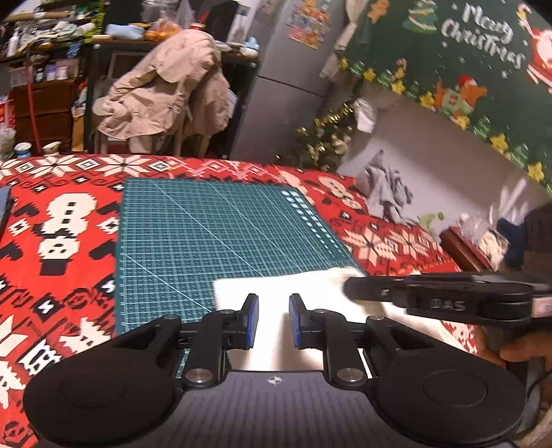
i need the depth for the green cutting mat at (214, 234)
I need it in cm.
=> Looks like 30.3 cm.
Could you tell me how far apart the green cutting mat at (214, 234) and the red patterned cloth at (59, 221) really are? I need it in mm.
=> I'd say 201 mm.
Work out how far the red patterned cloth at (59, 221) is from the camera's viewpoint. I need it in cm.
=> Close to 22.3 cm.
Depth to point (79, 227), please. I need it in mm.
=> I'd estimate 230 mm.
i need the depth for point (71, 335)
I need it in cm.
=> Close to 14.7 cm.
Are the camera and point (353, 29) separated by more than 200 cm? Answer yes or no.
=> No.
